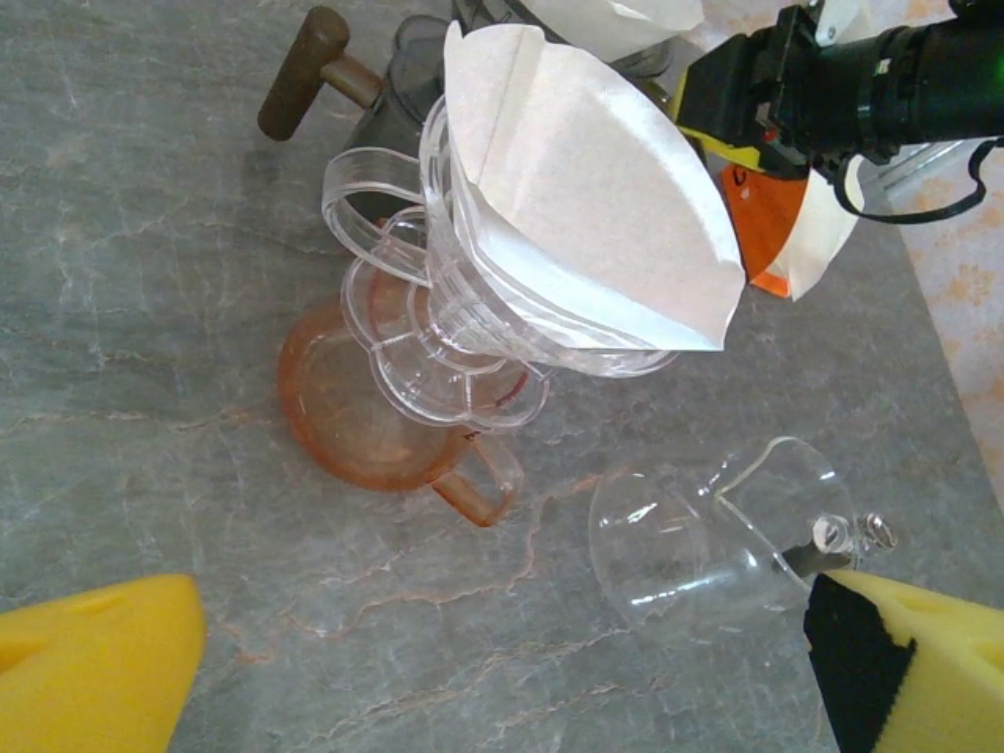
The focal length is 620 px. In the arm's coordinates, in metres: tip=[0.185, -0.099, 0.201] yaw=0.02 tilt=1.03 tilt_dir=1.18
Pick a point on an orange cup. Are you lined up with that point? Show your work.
Orange cup: at (361, 408)
Where the gripper would land if lowered straight down: (238, 649)
Error right in the image ≈ 0.039 m
Error up in the image ≈ 0.111 m
Image right, in the arm's axes = (cos(yaw), sin(yaw)) = (cos(0.02), sin(0.02)) = (1.000, 0.020)
Image up, in the arm's axes = (-sin(yaw), cos(yaw)) = (-0.020, 1.000)
Move = error right · image right + error up · image up = 0.039 · (1.000, 0.020) + 0.111 · (-0.020, 1.000) = (0.037, 0.112) m
Target = tip + move = (0.185, -0.099) + (0.037, 0.112) = (0.222, 0.013) m
Distance to move = √(0.037² + 0.112²) = 0.118 m
Lined up (within 0.02 m)? 0.118 ≥ 0.02, so no
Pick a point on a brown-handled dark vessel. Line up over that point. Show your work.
Brown-handled dark vessel: at (314, 71)
Where the gripper would land if lowered straight down: (238, 649)
Error right in the image ≈ -0.022 m (measured in the arm's xy plane; from this camera angle, the point appears right of the landing spot)
Error up in the image ≈ 0.240 m
Image right, in the arm's axes = (cos(yaw), sin(yaw)) = (cos(0.02), sin(0.02)) = (1.000, 0.020)
Image up, in the arm's axes = (-sin(yaw), cos(yaw)) = (-0.020, 1.000)
Move = error right · image right + error up · image up = -0.022 · (1.000, 0.020) + 0.240 · (-0.020, 1.000) = (-0.027, 0.240) m
Target = tip + move = (0.185, -0.099) + (-0.027, 0.240) = (0.158, 0.141) m
Distance to move = √((-0.027)² + 0.240²) = 0.242 m
Lined up before the move (within 0.02 m)? 0.242 ≥ 0.02, so no
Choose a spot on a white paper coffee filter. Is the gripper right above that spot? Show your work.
White paper coffee filter: at (596, 204)
Where the gripper would land if lowered straight down: (238, 649)
Error right in the image ≈ 0.043 m
Error up in the image ≈ 0.112 m
Image right, in the arm's axes = (cos(yaw), sin(yaw)) = (cos(0.02), sin(0.02)) = (1.000, 0.020)
Image up, in the arm's axes = (-sin(yaw), cos(yaw)) = (-0.020, 1.000)
Move = error right · image right + error up · image up = 0.043 · (1.000, 0.020) + 0.112 · (-0.020, 1.000) = (0.041, 0.113) m
Target = tip + move = (0.185, -0.099) + (0.041, 0.113) = (0.226, 0.014) m
Distance to move = √(0.041² + 0.113²) = 0.120 m
Lined up (within 0.02 m)? 0.120 ≥ 0.02, so no
